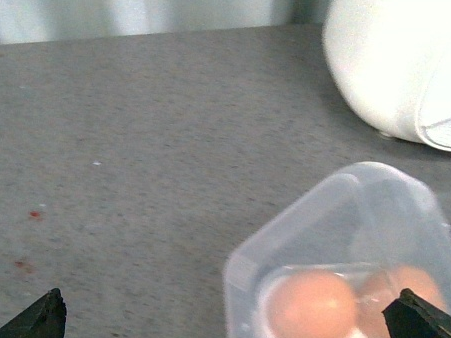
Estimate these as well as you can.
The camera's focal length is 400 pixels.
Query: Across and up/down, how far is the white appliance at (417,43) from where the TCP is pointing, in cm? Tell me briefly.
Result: You'd go 14.2 centimetres to the right and 4.0 centimetres up.
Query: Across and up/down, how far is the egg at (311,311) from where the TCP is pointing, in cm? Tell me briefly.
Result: You'd go 4.7 centimetres to the right and 5.7 centimetres down.
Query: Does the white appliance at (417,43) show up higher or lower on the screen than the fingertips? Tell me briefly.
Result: In the photo, the white appliance at (417,43) appears higher than the fingertips.
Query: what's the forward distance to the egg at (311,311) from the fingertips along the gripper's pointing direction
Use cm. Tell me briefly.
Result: 5.8 centimetres or so.
